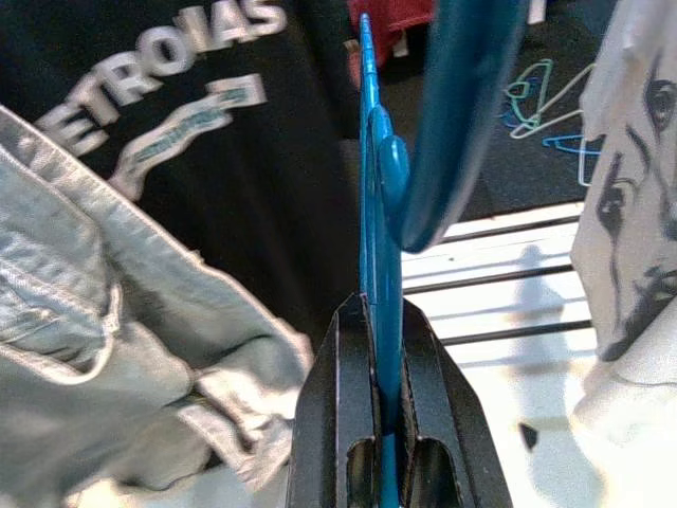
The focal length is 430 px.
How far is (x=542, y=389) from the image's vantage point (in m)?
0.792

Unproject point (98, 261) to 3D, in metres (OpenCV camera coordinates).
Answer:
(-0.171, 0.012, 0.304)

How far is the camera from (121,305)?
316mm

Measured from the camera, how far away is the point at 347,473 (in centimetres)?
6.1

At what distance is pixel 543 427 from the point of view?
75.6cm

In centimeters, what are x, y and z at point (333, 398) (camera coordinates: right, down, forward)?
(-0.1, 2.5, 6.9)

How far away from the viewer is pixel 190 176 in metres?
0.372

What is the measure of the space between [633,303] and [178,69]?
50.9 cm

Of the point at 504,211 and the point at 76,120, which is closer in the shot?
the point at 76,120

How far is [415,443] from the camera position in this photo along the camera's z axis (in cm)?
6.5

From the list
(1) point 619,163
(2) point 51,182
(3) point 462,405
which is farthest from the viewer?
(1) point 619,163

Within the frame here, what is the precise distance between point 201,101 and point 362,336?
322 millimetres

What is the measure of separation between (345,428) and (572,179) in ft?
3.799

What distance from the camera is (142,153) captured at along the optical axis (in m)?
0.339

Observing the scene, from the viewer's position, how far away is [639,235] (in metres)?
0.447

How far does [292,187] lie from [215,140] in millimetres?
90

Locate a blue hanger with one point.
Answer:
(379, 211)

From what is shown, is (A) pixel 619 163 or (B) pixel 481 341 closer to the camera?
(A) pixel 619 163
